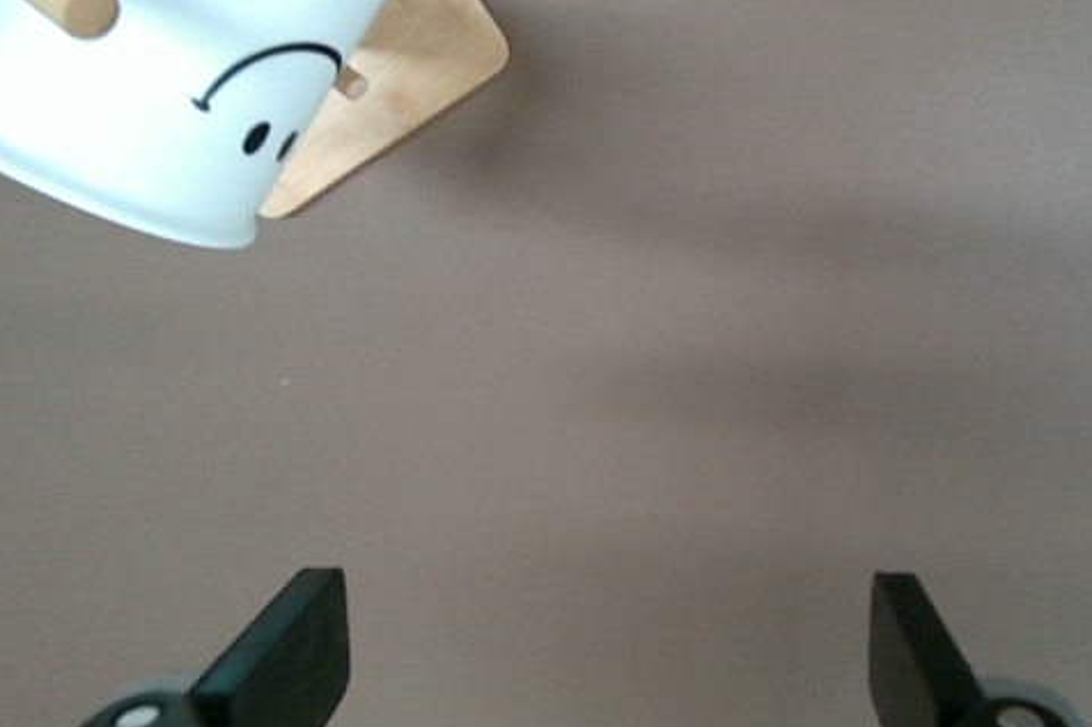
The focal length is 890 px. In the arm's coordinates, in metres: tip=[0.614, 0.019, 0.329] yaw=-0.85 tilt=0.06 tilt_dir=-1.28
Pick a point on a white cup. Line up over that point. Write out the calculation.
White cup: pixel (161, 124)
Going straight down, the gripper lands at: (612, 328)
Gap right in the picture ~ -0.097 m
Gap up in the picture ~ 0.096 m
Picture right, in the arm's axes = (cos(yaw), sin(yaw)) = (cos(-0.85), sin(-0.85)) = (0.660, -0.751)
Picture up, in the arm's axes = (-sin(yaw), cos(yaw)) = (0.751, 0.660)
Move = gap right * picture right + gap up * picture up = -0.097 * (0.660, -0.751) + 0.096 * (0.751, 0.660) = (0.008, 0.136) m
New position = tip + move = (0.614, 0.019) + (0.008, 0.136) = (0.622, 0.155) m
Distance to move = sqrt(0.008**2 + 0.136**2) = 0.136 m
Already lined up (within 0.02 m)? 0.136 >= 0.02, so no
